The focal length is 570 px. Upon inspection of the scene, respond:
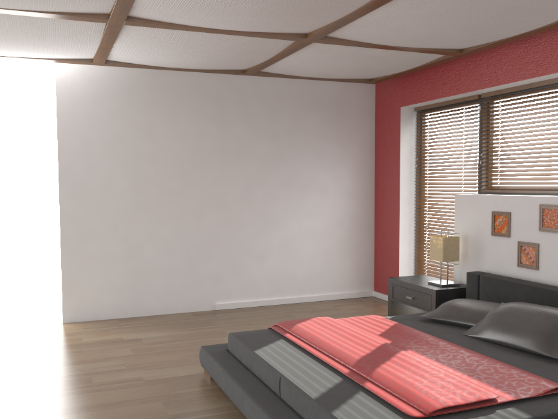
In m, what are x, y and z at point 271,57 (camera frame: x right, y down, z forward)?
(-0.07, -1.28, 4.83)

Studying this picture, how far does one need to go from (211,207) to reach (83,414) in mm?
2929

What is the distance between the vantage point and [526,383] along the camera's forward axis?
273cm

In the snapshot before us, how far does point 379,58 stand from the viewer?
4.83m

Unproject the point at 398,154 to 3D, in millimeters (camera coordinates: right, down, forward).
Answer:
(1273, -585, 6115)

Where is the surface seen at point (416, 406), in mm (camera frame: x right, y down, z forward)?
(592, 849, 2459)

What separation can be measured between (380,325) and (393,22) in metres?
2.00

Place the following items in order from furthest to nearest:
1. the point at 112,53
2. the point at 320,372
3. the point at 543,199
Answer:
the point at 112,53 → the point at 543,199 → the point at 320,372

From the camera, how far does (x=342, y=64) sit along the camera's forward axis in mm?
4953

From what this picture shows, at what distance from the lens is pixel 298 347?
136 inches

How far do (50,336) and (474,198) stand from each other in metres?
3.83

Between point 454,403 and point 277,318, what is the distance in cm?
316

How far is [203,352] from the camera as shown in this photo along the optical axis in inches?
151

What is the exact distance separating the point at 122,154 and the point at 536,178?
12.1ft

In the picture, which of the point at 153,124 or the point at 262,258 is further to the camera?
the point at 262,258

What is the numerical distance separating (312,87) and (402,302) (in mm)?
2512

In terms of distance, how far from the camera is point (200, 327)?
5.16 metres

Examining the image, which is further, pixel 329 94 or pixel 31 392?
pixel 329 94

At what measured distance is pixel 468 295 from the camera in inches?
186

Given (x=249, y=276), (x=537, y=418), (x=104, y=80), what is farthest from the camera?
(x=249, y=276)

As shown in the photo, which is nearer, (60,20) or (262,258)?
(60,20)

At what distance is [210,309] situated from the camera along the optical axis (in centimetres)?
588

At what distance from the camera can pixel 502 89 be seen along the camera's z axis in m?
4.95
